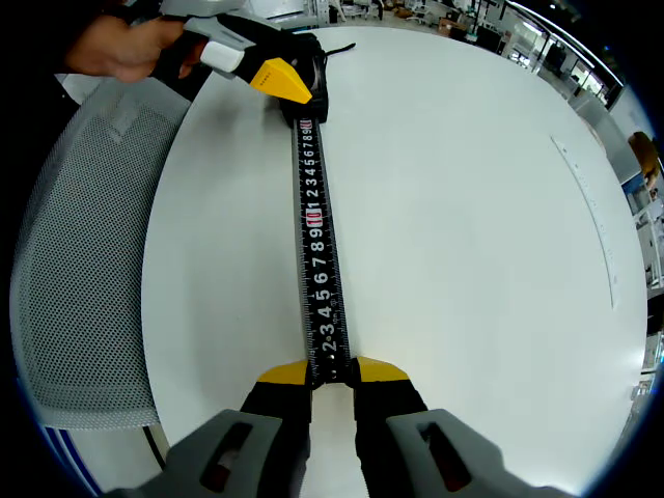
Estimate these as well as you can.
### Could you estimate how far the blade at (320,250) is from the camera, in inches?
5.2 in

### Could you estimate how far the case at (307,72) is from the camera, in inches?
5.2 in

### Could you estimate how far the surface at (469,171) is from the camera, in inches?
6.4 in

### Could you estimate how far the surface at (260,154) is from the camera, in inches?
6.9 in

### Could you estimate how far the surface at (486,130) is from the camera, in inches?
7.1 in

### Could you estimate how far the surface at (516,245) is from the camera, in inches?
5.5 in

